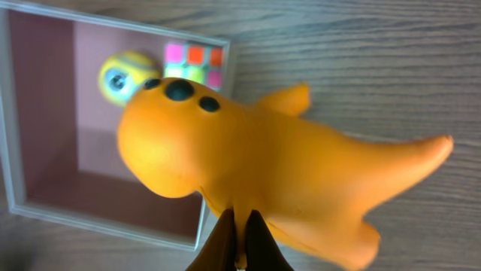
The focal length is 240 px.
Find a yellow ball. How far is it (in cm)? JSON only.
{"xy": [129, 68], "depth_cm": 23.0}
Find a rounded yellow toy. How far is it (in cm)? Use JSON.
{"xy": [206, 132], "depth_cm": 11.5}
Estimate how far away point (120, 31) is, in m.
0.270
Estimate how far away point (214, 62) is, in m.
0.214
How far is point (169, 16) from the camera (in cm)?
26.1
